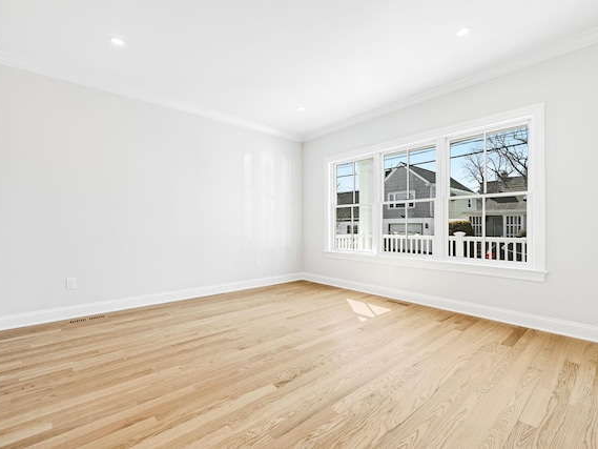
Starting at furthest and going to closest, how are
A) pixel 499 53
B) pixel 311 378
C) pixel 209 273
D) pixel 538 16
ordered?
pixel 209 273 → pixel 499 53 → pixel 538 16 → pixel 311 378

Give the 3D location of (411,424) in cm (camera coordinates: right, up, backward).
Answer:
(60, -106, -162)

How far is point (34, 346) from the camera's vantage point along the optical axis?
2713 mm

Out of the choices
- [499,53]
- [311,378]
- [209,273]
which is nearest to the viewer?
[311,378]

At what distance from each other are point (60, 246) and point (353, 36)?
3749 millimetres

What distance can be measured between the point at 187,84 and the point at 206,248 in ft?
7.29

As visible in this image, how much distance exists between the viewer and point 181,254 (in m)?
4.36

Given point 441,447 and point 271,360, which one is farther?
point 271,360

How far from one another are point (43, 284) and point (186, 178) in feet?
6.64

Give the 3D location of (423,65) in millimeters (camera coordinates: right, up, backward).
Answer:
(1324, 1691, -3260)

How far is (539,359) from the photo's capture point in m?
2.36

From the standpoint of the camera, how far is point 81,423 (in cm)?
165

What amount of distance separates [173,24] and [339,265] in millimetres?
3913

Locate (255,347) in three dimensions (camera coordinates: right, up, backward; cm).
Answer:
(-37, -106, -266)

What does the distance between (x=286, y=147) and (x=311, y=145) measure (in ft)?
1.56

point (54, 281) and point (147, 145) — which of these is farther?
point (147, 145)

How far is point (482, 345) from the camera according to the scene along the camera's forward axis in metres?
2.65

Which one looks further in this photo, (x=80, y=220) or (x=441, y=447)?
(x=80, y=220)

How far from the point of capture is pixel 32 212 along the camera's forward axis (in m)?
3.30

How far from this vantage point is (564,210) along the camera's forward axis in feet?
9.48

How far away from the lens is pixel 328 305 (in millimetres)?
3991

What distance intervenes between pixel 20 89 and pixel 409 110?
4491 millimetres

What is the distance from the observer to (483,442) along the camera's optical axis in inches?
58.3
